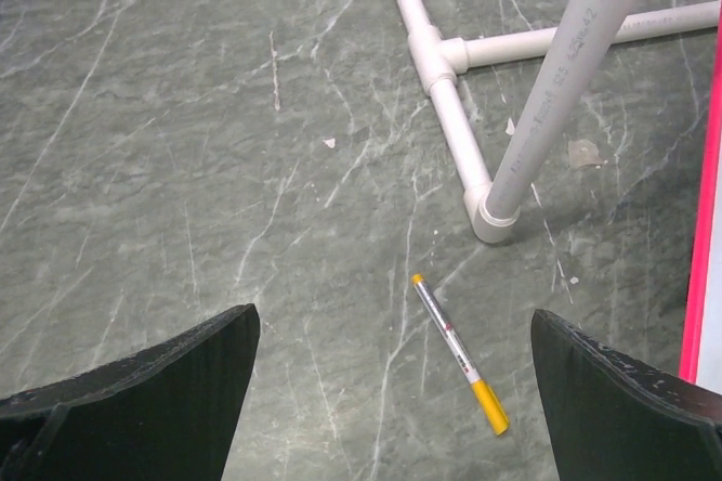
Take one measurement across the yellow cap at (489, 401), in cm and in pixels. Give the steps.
Real size ≈ 4.0 cm
Edges: (478, 381), (504, 430)
Apparent size = sqrt((504 - 478)^2 + (430 - 381)^2) = 55 px
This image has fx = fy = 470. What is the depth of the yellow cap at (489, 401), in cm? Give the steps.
Depth = focal length * real size / apparent size = 470 * 4.0 / 55 = 34.2 cm
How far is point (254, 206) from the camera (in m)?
0.423
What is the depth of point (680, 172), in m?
0.451
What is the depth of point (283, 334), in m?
0.383
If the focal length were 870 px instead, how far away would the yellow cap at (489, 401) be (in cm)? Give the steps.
Depth = focal length * real size / apparent size = 870 * 4.0 / 55 = 63.3 cm
